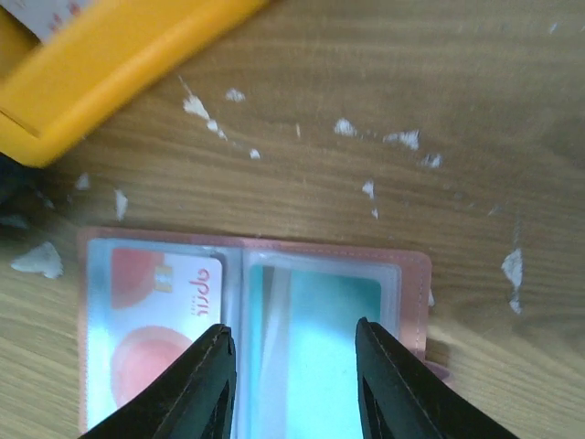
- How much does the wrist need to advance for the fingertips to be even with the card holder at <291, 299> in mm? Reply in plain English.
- Roughly 40 mm ahead of the tips.
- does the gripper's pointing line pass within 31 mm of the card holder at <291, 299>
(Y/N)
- Y
